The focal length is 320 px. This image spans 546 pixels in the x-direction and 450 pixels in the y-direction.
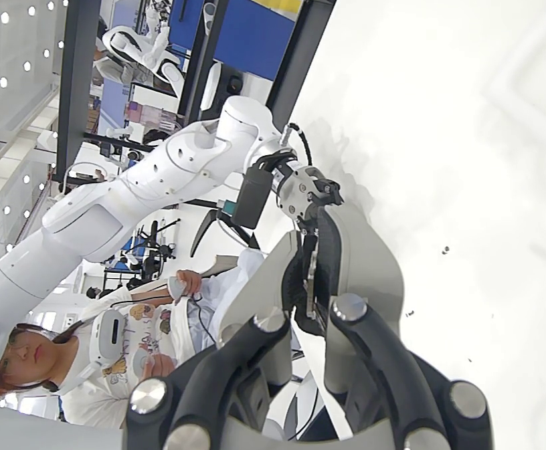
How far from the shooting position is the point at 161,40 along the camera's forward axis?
278.0 centimetres

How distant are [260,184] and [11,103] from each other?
6763 mm

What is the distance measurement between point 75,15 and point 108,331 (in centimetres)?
79.6

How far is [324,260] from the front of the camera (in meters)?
0.113

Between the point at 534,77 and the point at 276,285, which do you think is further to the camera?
the point at 534,77

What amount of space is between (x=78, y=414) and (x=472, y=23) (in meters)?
1.191

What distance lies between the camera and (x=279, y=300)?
0.095 metres

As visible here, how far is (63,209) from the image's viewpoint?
0.539 m

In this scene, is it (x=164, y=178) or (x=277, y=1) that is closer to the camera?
(x=164, y=178)

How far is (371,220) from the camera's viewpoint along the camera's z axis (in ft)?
1.366

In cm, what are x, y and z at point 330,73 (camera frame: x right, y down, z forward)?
(9.6, -26.4, 55.0)

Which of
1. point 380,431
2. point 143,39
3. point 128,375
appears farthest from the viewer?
point 143,39

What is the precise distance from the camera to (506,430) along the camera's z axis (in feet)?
0.739

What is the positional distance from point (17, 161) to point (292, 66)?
19.107 ft

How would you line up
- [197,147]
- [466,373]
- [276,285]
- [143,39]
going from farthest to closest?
1. [143,39]
2. [197,147]
3. [466,373]
4. [276,285]

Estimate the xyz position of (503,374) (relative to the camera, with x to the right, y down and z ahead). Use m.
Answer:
(0.191, 0.127, 0.235)

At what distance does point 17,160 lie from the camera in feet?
17.692

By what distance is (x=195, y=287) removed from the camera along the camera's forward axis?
39.92 inches

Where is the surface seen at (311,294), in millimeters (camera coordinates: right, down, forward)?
(14, 27, 120)

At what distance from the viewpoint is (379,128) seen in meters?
0.421

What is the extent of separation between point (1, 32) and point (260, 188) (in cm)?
636.7

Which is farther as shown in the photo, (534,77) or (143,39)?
(143,39)

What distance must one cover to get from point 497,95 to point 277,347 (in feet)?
0.896
